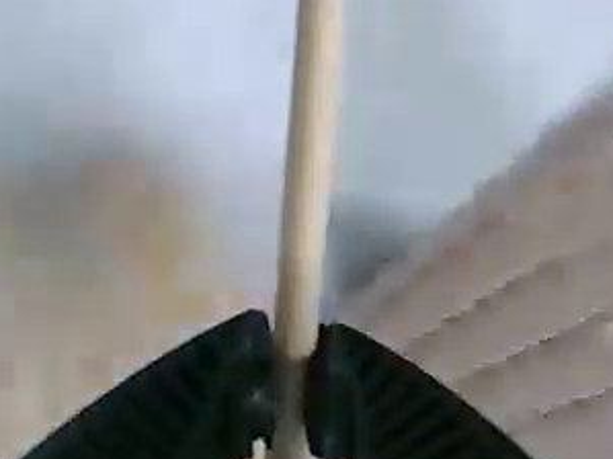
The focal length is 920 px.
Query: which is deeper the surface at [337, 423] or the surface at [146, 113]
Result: The surface at [146, 113]
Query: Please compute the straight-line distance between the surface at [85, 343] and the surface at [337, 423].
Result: Roughly 16.7 cm
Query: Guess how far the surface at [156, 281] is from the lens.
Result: Roughly 28.8 cm
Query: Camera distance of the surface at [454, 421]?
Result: Roughly 11.2 cm
